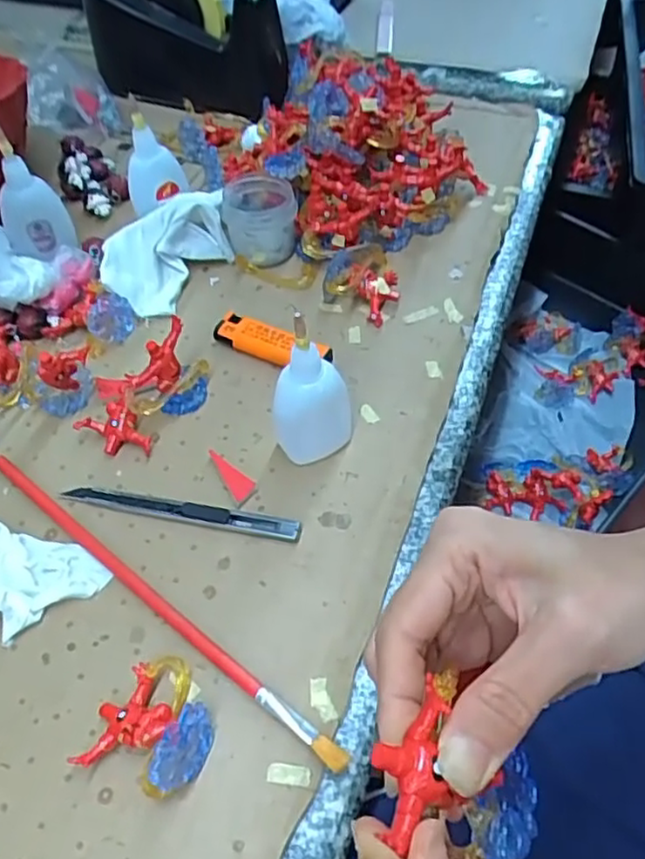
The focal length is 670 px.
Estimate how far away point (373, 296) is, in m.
0.450
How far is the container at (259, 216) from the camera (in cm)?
49.4
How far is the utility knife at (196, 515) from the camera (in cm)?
37.5
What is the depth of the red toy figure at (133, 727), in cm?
30.2
